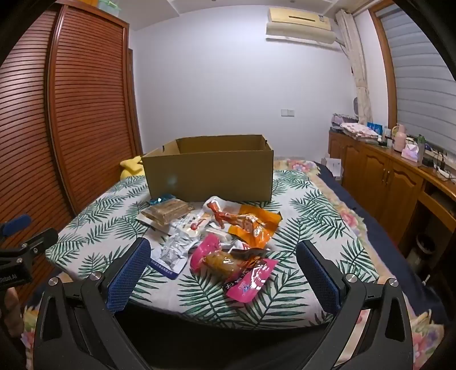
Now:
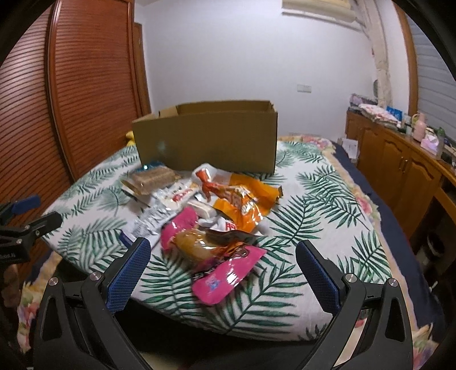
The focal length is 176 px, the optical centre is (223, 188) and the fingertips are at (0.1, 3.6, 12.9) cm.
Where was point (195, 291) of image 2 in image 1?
[229, 297]
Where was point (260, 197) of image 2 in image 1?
[267, 222]
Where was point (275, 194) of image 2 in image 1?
[278, 219]
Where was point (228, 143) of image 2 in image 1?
[233, 178]
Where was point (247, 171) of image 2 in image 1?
[248, 200]
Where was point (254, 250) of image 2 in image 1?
[269, 261]
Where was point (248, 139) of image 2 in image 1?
[249, 173]
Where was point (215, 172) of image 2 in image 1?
[225, 203]
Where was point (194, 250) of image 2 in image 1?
[224, 265]
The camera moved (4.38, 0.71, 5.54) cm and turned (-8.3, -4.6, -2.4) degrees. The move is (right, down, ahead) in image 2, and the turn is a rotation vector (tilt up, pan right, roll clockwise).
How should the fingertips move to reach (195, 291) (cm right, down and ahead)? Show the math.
Match in image 1: (229, 297)
Lens distortion: too large to triangulate
Estimated depth ≈ 13.6 cm
Right of the camera ≈ -2.5 cm
Down from the camera ≈ 9.2 cm
Offset = (right, down, depth) - fingertips = (-2.5, 9.2, 13.6) - (0.1, 3.6, 12.9) = (-2.6, 5.6, 0.7) cm
Between the fingers? no
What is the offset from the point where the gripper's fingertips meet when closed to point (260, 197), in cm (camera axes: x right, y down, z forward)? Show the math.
Match in image 1: (267, 222)
Lens distortion: too large to triangulate
Estimated depth ≈ 20.9 cm
Right of the camera = (x - centre x) * depth / focal length = (260 - 223) * 20.9 / 176 = 4.4 cm
Down from the camera = (y - centre y) * depth / focal length = (197 - 188) * 20.9 / 176 = 1.1 cm
Offset = (right, down, depth) - fingertips = (4.4, 1.1, 20.9) - (0.1, 3.6, 12.9) = (4.3, -2.5, 8.0) cm
Between the fingers? no
